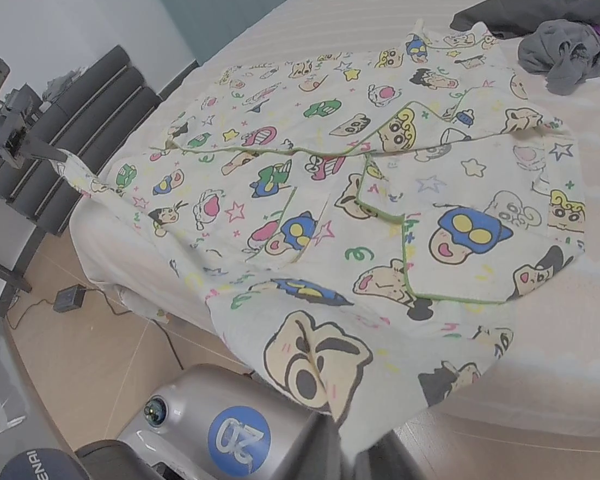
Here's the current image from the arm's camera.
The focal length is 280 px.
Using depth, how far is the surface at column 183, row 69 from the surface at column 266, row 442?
They're about 2.617 m apart.
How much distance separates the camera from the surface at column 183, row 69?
That's 2.098 m.
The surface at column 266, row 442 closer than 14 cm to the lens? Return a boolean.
False
